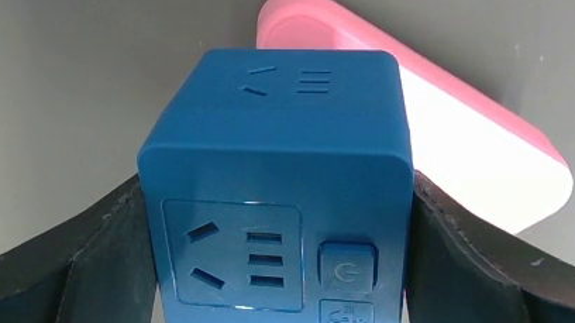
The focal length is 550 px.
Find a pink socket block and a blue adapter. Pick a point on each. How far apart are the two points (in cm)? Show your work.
Pink socket block: at (499, 167), depth: about 20.4 cm
Blue adapter: at (276, 168), depth: about 11.2 cm
Gap across the image: about 8.4 cm
Depth gap = 20.4 - 11.2 = 9.2 cm
Straight-line distance = sqrt(gap across the image^2 + depth gap^2) = sqrt(8.4^2 + 9.2^2) = 12.5 cm
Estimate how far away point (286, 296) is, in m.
0.124
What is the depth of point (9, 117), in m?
0.209
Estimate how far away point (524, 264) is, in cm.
8.4
